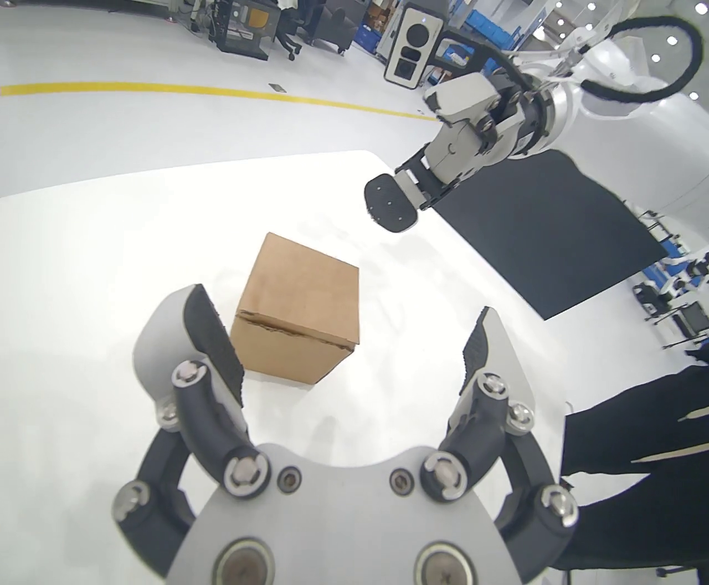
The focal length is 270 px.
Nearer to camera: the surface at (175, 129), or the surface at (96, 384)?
It's the surface at (96, 384).
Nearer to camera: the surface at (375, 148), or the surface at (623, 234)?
It's the surface at (623, 234).
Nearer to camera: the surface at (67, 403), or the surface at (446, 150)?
It's the surface at (67, 403).
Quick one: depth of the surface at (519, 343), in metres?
Estimated at 0.434 meters.
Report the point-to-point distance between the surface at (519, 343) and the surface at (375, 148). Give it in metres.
Looks like 2.444 meters.
